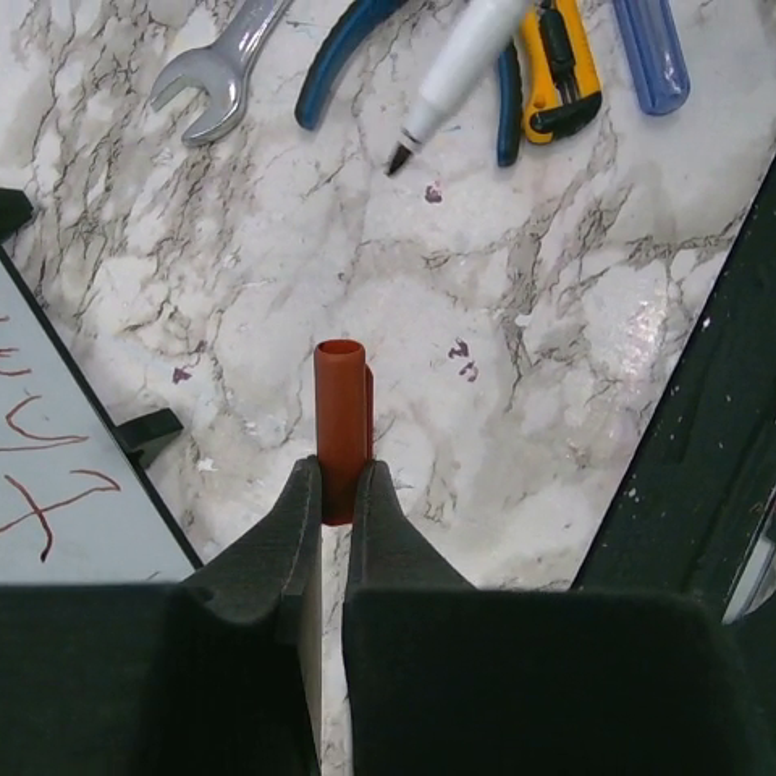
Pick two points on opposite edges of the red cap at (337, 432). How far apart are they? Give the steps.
Real size ≈ 1.2 cm
Endpoints: (316, 432), (372, 432)
Apparent size = 372 − 316 = 56 px
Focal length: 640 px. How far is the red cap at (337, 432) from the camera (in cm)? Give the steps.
Depth = focal length × real size ÷ apparent size = 640 × 1.2 ÷ 56 = 13.7 cm
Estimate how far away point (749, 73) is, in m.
0.309
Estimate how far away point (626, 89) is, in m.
0.312
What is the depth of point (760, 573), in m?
0.277
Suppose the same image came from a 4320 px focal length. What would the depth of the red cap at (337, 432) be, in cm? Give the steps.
Depth = focal length × real size ÷ apparent size = 4320 × 1.2 ÷ 56 = 92.6 cm
